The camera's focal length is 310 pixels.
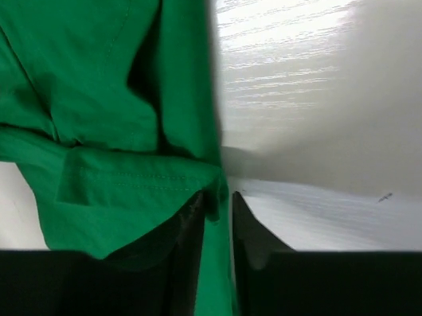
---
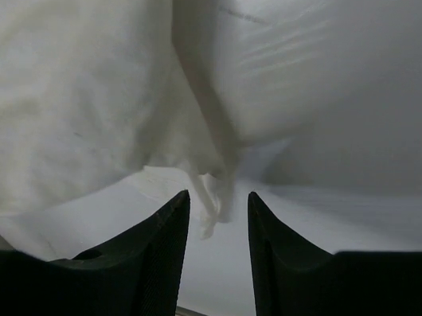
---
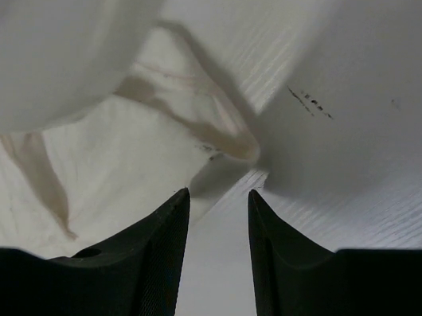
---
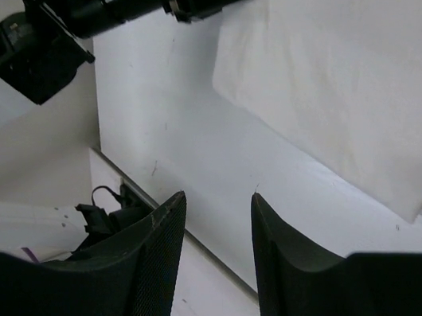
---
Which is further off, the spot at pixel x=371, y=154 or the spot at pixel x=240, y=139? The spot at pixel x=240, y=139.
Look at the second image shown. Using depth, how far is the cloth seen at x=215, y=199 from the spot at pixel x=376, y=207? Roughly 85 mm.
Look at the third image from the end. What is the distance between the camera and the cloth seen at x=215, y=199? Roughly 178 mm.
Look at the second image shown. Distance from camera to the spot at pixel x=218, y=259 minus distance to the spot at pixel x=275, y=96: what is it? Roughly 109 mm.
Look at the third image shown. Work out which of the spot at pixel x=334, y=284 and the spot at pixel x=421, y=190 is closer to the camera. The spot at pixel x=334, y=284.
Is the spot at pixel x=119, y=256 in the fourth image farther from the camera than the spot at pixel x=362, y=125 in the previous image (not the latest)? No.
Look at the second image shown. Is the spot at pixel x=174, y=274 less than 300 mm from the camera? Yes.
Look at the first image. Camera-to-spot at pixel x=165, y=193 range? Roughly 172 mm.
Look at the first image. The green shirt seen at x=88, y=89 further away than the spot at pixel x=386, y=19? Yes.
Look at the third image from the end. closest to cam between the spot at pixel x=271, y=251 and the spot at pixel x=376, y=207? The spot at pixel x=271, y=251.
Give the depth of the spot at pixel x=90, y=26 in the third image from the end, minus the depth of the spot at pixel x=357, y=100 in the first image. 31 mm.
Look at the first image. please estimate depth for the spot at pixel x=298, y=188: Roughly 142 mm.
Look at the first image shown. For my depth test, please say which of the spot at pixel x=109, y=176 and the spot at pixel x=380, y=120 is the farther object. The spot at pixel x=109, y=176.
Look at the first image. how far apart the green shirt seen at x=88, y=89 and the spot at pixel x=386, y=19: Roughly 149 mm.
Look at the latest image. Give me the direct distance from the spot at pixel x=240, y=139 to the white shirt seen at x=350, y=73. Roughly 161 mm.
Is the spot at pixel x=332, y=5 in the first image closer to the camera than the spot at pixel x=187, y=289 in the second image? Yes.
